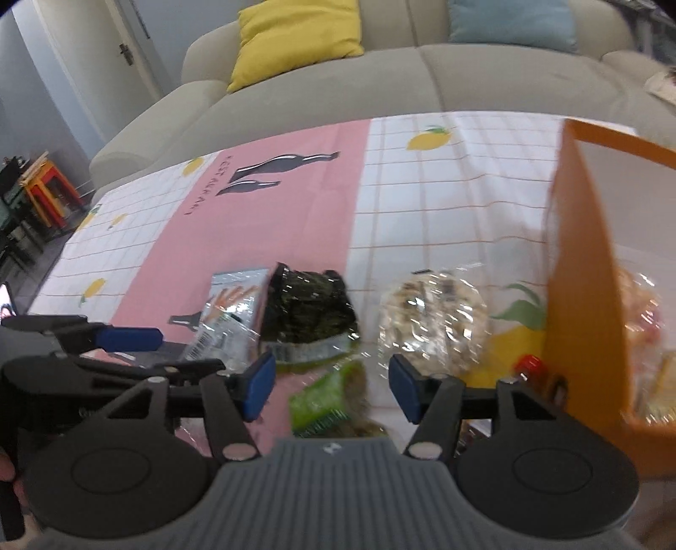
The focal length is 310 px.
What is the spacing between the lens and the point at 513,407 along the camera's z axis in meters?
0.074

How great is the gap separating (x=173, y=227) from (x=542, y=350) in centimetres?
46.0

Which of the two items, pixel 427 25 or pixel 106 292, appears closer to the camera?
pixel 106 292

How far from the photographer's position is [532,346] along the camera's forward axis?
0.188 metres

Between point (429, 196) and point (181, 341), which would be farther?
point (429, 196)

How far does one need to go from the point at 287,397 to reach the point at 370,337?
75mm

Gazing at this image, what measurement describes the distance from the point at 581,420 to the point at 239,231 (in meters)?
0.357

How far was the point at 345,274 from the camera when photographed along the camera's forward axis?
27.5 centimetres

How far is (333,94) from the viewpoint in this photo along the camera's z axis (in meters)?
0.578

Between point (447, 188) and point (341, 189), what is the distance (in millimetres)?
121

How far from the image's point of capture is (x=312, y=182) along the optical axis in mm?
380

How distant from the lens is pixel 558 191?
186 millimetres

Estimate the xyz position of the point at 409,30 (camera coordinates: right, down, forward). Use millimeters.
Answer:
(261, -882, 806)

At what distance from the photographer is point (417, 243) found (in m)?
0.275

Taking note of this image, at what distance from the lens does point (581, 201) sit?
0.438 ft

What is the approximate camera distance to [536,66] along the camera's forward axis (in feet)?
1.627

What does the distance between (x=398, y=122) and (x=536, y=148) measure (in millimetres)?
213

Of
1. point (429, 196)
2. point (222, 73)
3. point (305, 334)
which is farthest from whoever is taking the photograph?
point (222, 73)

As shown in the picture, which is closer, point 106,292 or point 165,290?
point 165,290

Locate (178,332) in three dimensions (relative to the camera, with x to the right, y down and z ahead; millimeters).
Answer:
(-152, 46, 283)

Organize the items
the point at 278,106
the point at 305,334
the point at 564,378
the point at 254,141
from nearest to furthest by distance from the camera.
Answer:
the point at 564,378 < the point at 305,334 < the point at 254,141 < the point at 278,106

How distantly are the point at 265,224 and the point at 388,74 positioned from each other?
0.522 m

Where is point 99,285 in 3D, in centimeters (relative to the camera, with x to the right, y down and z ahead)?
(-36.0, -0.1, 38.9)
